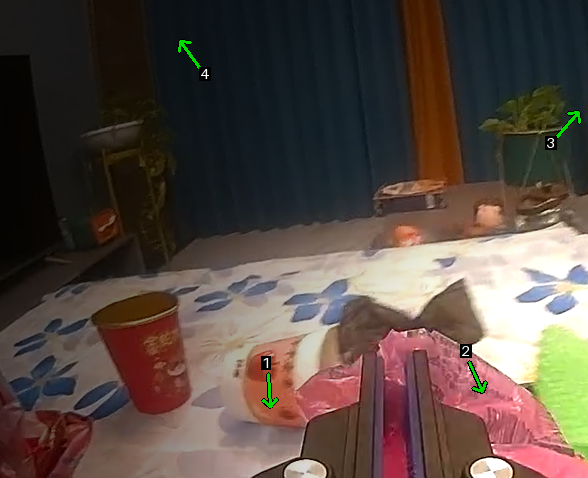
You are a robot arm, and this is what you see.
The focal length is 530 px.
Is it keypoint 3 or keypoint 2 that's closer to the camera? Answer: Keypoint 2.
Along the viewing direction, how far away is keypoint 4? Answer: 339 cm.
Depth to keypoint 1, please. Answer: 33 cm.
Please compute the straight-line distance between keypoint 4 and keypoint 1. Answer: 348 cm.
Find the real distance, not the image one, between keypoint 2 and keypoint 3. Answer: 338 cm.
